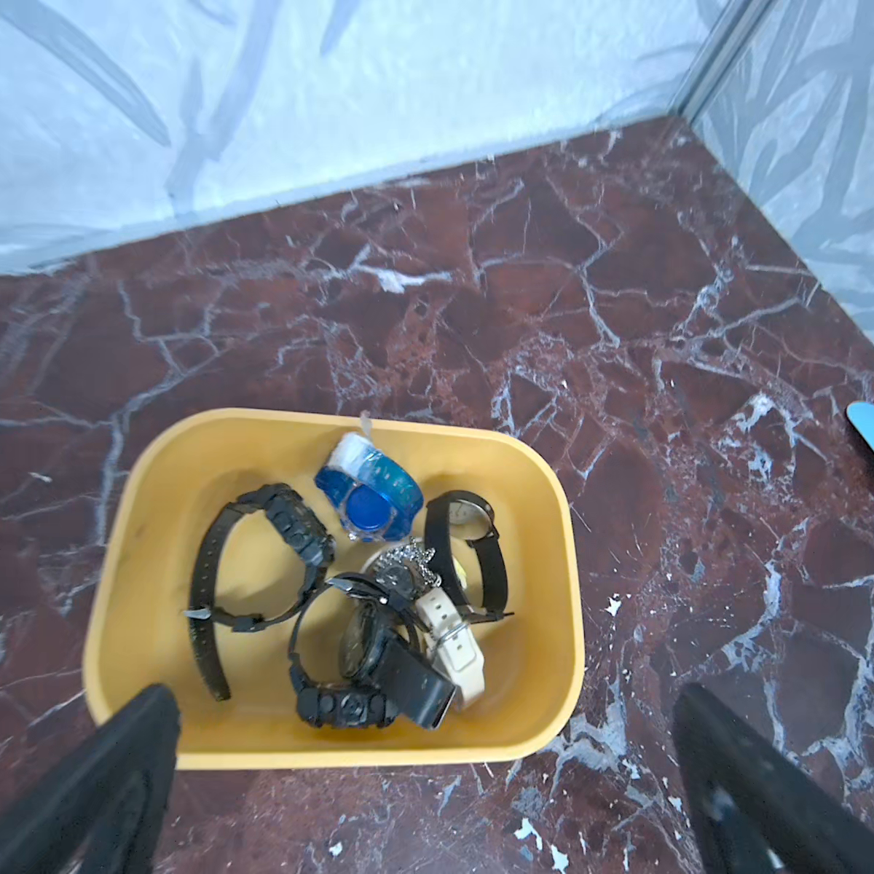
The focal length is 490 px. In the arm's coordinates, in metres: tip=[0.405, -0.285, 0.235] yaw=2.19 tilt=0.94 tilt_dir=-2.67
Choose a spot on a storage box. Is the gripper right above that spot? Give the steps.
Storage box: pixel (339, 745)
Where the gripper would land: (367, 698)
Gap right in the picture ≈ -0.013 m
Gap up in the picture ≈ -0.019 m
Picture right, in the arm's axes = (cos(yaw), sin(yaw)) = (cos(2.19), sin(2.19)) = (-0.580, 0.814)
Picture up, in the arm's axes = (-sin(yaw), cos(yaw)) = (-0.814, -0.580)
Move = gap right · picture right + gap up · picture up = -0.013 · (-0.580, 0.814) + (-0.019) · (-0.814, -0.580) = (0.023, 0.000) m
New position = tip + move = (0.405, -0.285) + (0.023, 0.000) = (0.428, -0.285) m
Distance to move = √(0.023² + 0.000²) = 0.023 m
Lined up (within 0.02 m)? 0.023 ≥ 0.02, so no
